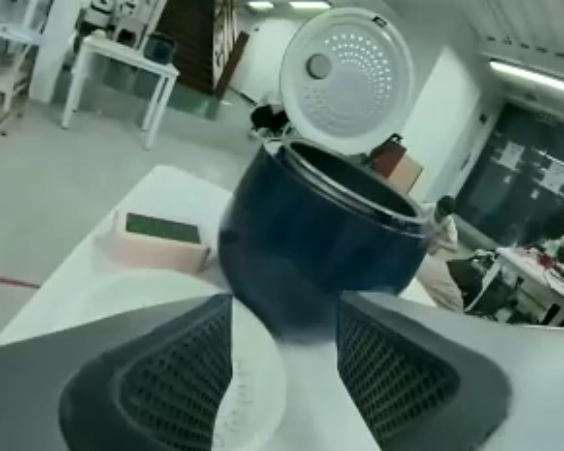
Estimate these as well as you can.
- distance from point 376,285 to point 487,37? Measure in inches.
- Somewhere around 170.9 in.
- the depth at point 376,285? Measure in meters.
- About 0.329 m from the camera.
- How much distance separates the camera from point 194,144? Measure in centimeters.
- It's 301.4 cm away.
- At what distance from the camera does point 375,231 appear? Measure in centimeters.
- Point 375,231 sits about 29.9 cm away.
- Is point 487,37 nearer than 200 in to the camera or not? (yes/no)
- Yes
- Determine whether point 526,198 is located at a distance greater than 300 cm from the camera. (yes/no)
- Yes
